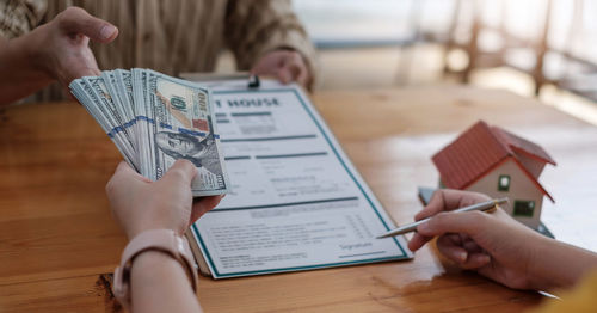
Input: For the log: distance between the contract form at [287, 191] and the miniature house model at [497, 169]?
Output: It comes to 23.6 centimeters.
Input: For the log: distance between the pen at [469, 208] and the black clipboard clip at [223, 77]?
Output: It comes to 43.4 centimeters.
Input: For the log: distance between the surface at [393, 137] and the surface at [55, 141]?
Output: It comes to 44.3 centimeters.
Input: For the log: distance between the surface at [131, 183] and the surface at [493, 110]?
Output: It comes to 73.4 centimeters.
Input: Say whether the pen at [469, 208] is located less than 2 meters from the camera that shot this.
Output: yep
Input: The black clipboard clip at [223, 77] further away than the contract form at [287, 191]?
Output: yep
